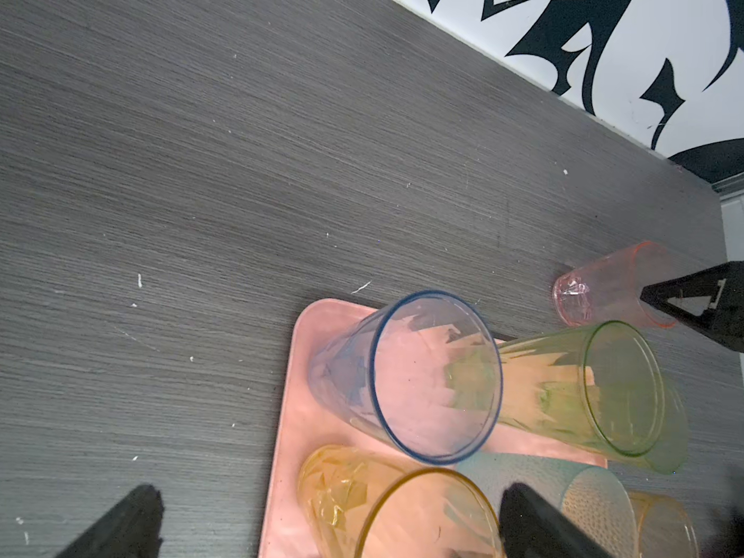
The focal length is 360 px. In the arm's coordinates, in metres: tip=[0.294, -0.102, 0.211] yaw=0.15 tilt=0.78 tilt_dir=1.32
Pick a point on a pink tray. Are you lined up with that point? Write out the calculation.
Pink tray: at (310, 429)
Where the gripper would land if it went straight down: (231, 434)
Error right in the image ≈ 0.063 m
Error up in the image ≈ 0.002 m
Image right, in the arm's axes = (cos(yaw), sin(yaw)) = (cos(0.15), sin(0.15)) = (0.989, 0.149)
Image up, in the arm's axes = (-sin(yaw), cos(yaw)) = (-0.149, 0.989)
Move = error right · image right + error up · image up = 0.063 · (0.989, 0.149) + 0.002 · (-0.149, 0.989) = (0.062, 0.011) m
New position = tip + move = (0.294, -0.102) + (0.062, 0.011) = (0.356, -0.091) m
Distance to move = √(0.062² + 0.011²) = 0.063 m
Lined up (within 0.02 m)? 0.063 ≥ 0.02, so no
